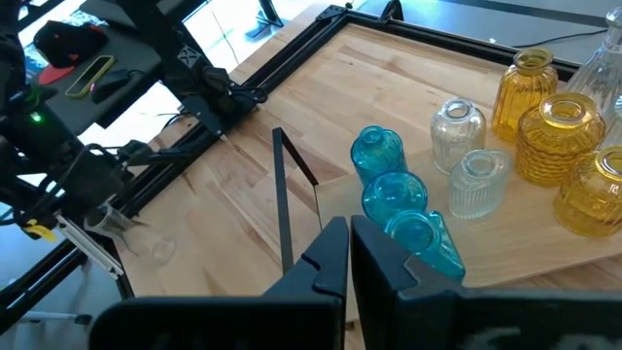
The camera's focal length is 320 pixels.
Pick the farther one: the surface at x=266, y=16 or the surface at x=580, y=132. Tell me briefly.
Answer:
The surface at x=266, y=16.
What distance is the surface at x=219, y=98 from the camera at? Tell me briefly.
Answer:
Close to 0.667 metres.
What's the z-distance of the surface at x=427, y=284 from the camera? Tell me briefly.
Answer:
Close to 0.061 metres.
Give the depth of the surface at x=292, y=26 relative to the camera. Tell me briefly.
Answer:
Maybe 0.834 metres.
